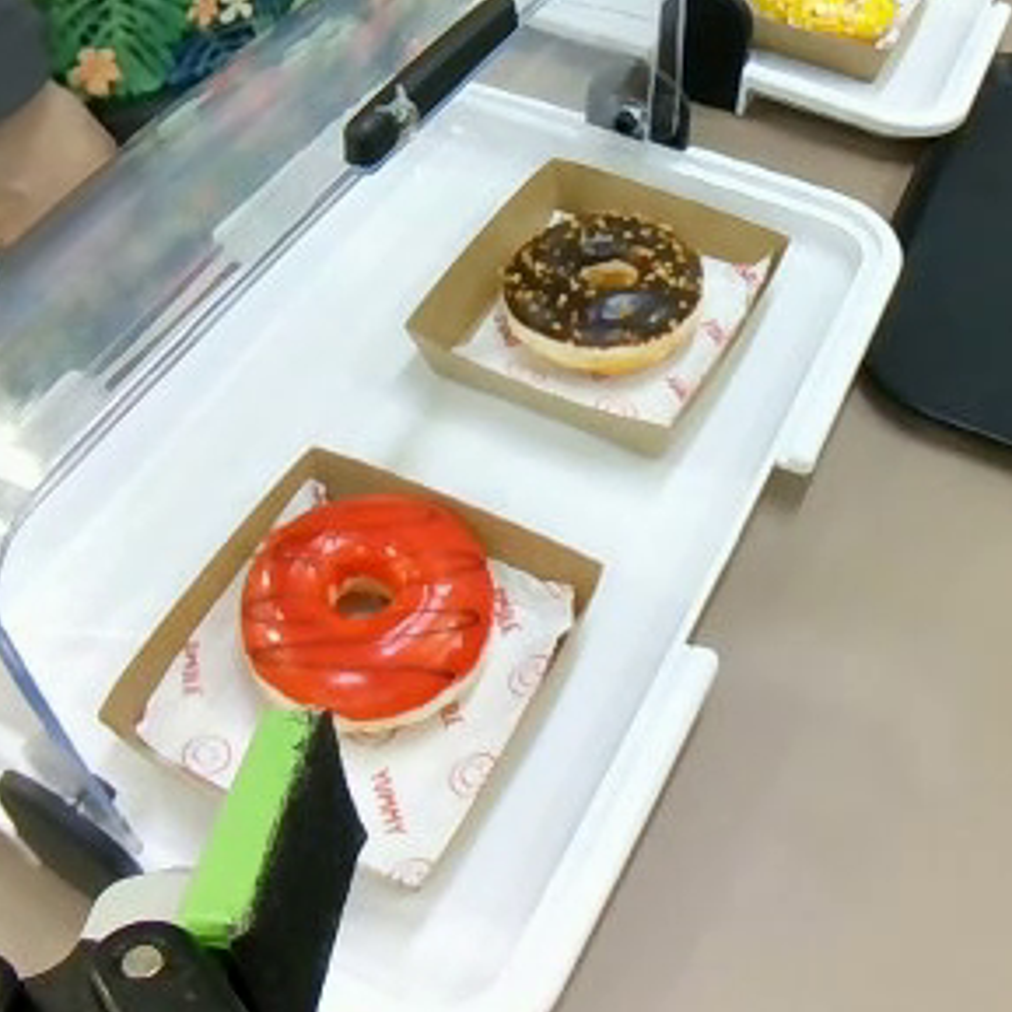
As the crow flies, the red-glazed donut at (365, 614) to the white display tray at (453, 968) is thirteen centimetres.
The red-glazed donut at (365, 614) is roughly nine centimetres across.
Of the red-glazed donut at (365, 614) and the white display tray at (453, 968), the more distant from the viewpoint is the red-glazed donut.
